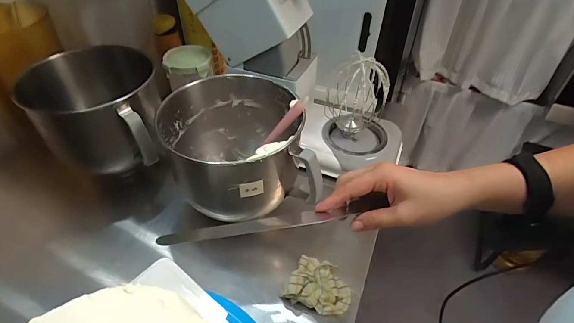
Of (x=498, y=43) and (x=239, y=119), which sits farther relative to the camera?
(x=498, y=43)

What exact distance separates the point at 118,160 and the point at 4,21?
40.9 cm

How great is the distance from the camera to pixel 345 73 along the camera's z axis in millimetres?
629

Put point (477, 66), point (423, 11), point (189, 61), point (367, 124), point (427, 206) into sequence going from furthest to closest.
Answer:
point (477, 66) → point (423, 11) → point (367, 124) → point (189, 61) → point (427, 206)

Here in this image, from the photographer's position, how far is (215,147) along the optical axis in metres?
0.68

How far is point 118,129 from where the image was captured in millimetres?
590

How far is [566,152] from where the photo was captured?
352 millimetres

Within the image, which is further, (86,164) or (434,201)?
(86,164)

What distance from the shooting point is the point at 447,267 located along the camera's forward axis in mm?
1362

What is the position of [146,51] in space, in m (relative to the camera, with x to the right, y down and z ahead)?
(-0.313, -0.245, 0.756)

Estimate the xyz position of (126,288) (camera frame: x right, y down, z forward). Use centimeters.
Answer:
(-14.5, 11.5, 30.7)

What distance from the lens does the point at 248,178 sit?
0.48 metres

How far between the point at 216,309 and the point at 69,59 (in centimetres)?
50.0

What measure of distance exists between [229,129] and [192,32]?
257 mm

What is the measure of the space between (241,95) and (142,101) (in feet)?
0.60

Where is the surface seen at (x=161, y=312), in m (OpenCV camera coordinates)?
(-0.108, 0.130, 0.294)

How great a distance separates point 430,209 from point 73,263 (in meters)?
1.71

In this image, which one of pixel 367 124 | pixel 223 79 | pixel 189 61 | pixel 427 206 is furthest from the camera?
pixel 367 124

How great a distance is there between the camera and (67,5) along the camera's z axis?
75.0 centimetres

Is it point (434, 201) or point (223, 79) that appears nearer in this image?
point (434, 201)

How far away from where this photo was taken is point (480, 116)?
1342 millimetres

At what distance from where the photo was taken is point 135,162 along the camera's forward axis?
0.64m

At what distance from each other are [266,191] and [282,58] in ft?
0.90
